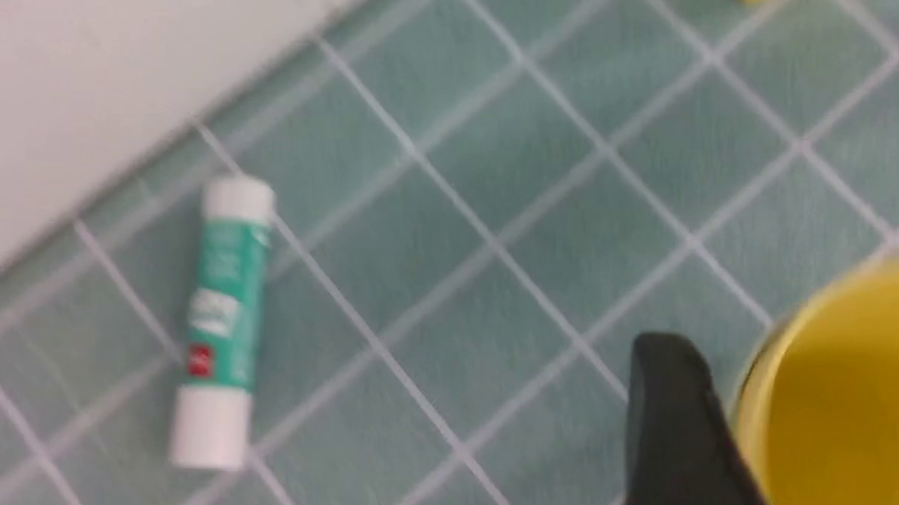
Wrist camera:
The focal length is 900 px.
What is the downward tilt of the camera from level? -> Roughly 78 deg.
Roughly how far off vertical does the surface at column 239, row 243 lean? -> Roughly 60 deg.
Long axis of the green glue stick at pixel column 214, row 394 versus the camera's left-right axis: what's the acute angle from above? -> Roughly 87 deg.
